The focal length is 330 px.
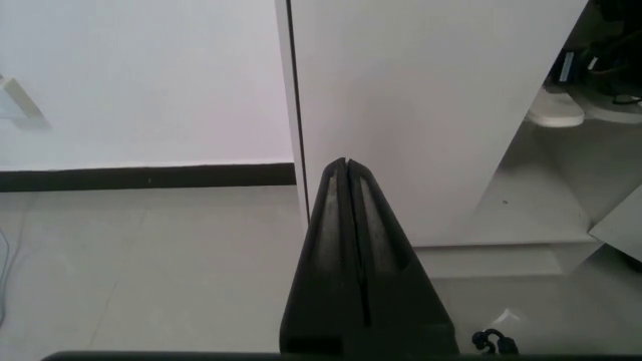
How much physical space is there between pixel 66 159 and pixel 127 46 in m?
0.284

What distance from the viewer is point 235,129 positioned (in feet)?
1.800

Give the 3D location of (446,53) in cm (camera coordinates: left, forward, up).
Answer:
(-9.5, 23.5, 9.6)

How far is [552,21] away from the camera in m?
0.218

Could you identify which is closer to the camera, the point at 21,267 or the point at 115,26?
the point at 115,26

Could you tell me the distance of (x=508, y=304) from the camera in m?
0.503

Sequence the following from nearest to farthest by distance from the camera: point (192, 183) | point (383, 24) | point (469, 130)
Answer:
point (383, 24) < point (469, 130) < point (192, 183)

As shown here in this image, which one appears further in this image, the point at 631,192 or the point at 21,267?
the point at 21,267

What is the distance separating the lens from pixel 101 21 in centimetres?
42.7

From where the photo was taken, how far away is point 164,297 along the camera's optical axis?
51.7cm

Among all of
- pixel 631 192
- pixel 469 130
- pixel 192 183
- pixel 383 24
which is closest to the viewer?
pixel 383 24

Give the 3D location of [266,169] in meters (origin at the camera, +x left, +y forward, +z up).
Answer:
(0.094, 0.605, 0.029)

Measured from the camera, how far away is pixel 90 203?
628mm

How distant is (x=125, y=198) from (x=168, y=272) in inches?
7.66

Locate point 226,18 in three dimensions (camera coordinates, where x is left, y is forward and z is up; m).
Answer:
(0.119, 0.423, 0.219)

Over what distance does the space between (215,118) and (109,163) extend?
0.778 ft

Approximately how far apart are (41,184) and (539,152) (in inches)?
35.43

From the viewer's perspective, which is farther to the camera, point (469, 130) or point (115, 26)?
point (115, 26)

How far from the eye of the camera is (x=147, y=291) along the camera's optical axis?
0.524 meters

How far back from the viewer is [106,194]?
0.638 meters

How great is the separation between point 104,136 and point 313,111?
0.465 m

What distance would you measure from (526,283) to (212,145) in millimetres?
575

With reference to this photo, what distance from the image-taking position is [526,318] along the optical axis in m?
0.490
